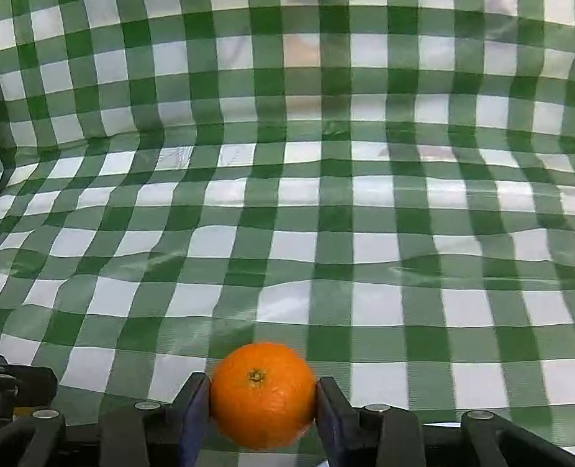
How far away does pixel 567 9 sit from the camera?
13.64 inches

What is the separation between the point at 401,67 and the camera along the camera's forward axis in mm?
404

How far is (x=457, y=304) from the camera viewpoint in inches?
11.65

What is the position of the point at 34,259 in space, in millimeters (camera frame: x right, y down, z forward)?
(-210, 18, 346)

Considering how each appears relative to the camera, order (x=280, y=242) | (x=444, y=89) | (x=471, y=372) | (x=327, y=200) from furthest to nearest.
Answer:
(x=444, y=89)
(x=327, y=200)
(x=280, y=242)
(x=471, y=372)

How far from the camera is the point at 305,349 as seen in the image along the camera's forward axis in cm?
28.0

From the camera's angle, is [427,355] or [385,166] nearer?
[427,355]

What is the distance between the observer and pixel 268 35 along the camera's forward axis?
1.315 feet

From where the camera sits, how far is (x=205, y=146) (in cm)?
44.8

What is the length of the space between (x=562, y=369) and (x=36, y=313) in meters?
0.37

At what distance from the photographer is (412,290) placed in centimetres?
30.8

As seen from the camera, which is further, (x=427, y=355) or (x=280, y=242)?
(x=280, y=242)

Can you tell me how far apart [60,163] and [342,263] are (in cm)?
33.0

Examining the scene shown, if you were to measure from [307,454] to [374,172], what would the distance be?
244 mm

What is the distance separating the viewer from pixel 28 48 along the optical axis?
1.313 feet

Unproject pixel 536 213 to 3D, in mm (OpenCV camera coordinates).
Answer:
(208, -20, 348)

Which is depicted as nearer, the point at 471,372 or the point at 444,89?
the point at 471,372

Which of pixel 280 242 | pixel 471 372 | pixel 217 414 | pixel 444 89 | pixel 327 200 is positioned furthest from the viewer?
pixel 444 89

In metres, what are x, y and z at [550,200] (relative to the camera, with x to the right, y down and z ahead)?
(0.228, -0.033, 0.357)

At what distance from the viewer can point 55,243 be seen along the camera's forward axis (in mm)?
361

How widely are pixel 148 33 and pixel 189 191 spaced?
163mm

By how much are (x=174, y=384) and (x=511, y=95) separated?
394mm

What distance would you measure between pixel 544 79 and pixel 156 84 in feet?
1.25
